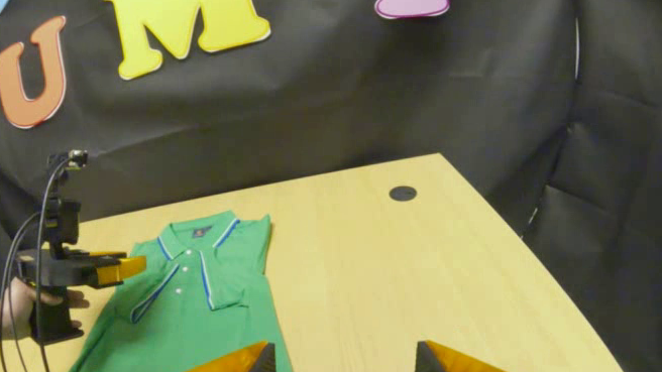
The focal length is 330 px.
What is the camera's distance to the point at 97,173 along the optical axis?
2.224ft

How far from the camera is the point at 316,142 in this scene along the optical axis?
2.336 ft

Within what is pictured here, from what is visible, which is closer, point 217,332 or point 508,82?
point 217,332

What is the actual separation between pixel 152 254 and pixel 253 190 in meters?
0.29

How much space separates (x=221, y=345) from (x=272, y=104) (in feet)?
1.70

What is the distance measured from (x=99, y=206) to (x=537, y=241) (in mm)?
1312

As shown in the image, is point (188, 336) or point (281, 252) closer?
point (188, 336)

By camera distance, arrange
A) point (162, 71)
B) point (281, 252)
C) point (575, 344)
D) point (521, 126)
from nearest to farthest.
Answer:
point (575, 344), point (281, 252), point (162, 71), point (521, 126)

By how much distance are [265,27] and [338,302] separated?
573mm

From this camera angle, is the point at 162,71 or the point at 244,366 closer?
the point at 244,366

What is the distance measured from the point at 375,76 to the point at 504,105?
0.32 meters

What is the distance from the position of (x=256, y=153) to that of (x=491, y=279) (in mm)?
554

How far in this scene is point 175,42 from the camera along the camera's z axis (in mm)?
560

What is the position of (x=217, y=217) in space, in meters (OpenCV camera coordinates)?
(-0.236, 0.071, 0.641)

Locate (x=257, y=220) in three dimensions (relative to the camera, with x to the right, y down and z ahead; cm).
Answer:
(-14.4, 7.5, 62.2)

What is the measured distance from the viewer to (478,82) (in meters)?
0.64

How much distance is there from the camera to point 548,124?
68.8 cm

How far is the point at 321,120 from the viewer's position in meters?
0.68

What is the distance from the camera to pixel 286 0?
1.764 feet

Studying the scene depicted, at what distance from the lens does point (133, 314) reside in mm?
409

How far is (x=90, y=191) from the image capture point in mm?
698

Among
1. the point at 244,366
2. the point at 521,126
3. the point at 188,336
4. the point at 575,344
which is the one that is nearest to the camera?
the point at 244,366

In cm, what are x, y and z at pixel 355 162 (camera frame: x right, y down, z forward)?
(5.7, -6.1, 75.0)
